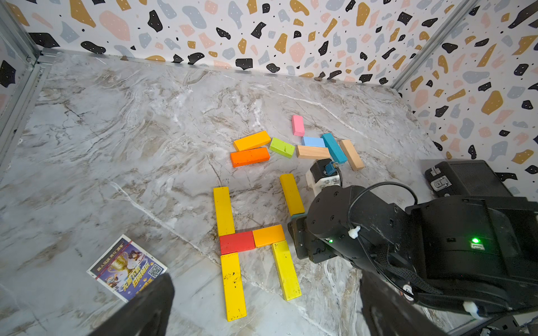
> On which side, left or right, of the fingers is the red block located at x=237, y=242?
Left
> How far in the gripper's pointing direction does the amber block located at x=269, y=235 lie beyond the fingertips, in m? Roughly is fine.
0.21 metres
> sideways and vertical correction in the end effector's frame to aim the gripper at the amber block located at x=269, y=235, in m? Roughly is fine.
0.01 metres right / 0.17 metres down
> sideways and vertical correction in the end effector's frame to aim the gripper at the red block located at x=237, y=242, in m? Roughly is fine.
0.05 metres left / 0.16 metres down
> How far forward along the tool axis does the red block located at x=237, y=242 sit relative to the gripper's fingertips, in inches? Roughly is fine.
7 inches
